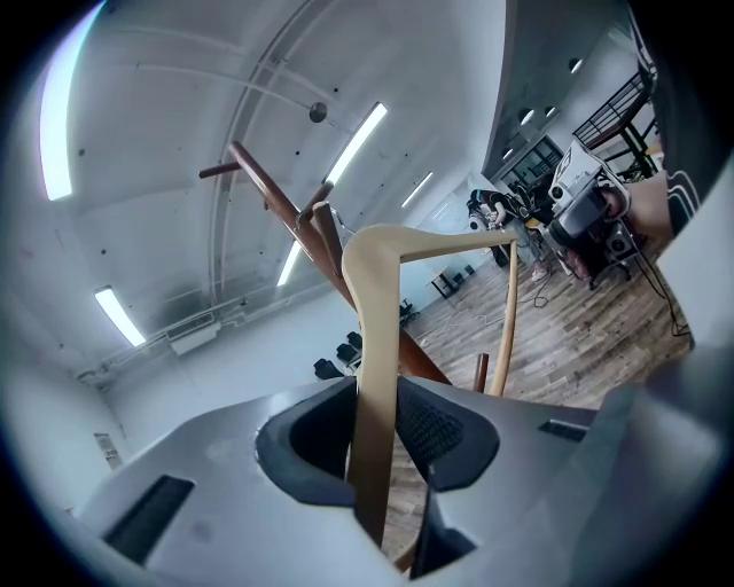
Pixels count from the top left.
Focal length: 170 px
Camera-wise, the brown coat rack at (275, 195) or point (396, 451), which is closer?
The brown coat rack at (275, 195)

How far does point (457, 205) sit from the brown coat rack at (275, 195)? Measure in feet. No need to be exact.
Approx. 19 feet

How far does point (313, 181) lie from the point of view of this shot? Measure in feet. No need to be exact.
Approx. 9 feet

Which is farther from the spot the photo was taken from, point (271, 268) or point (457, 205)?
Point (457, 205)

